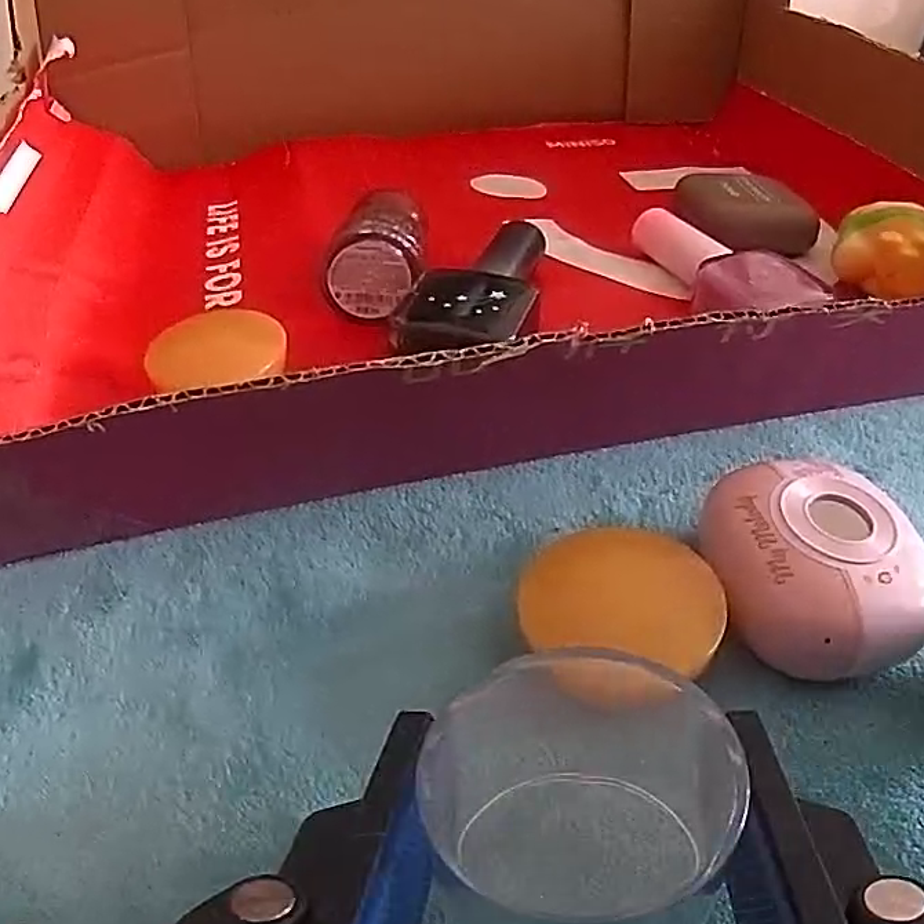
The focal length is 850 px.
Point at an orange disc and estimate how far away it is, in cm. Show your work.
Location: (621, 589)
Edge pixels: (522, 577), (727, 615)
Apparent size = sqrt((727 - 522)**2 + (615 - 577)**2) = 208 px
True size ~ 3.7 cm
Depth = focal length * true size / apparent size = 850 * 3.7 / 208 = 15.1 cm
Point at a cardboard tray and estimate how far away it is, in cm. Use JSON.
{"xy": [231, 17], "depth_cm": 30.6}
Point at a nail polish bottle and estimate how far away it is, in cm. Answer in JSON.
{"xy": [728, 277], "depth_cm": 23.8}
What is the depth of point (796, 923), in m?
0.075
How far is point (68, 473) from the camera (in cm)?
14.9
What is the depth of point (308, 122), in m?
0.353
